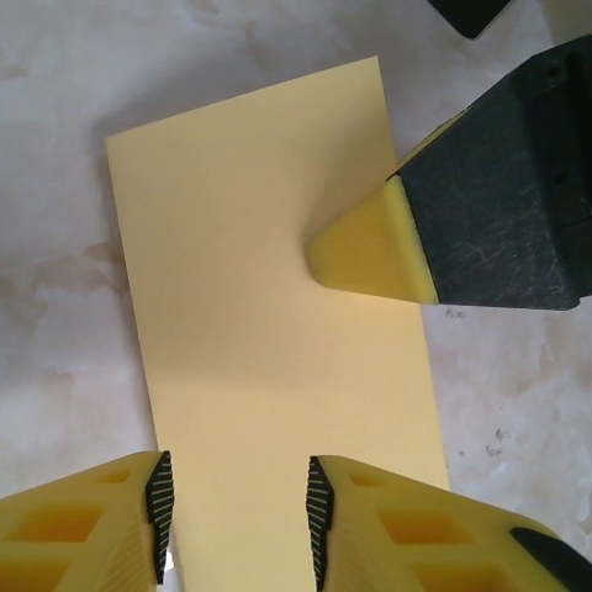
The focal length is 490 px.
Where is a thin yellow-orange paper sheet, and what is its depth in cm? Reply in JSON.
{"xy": [258, 321], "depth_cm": 16.7}
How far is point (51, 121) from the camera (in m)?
0.174
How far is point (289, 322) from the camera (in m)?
0.166
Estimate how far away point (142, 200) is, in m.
0.169
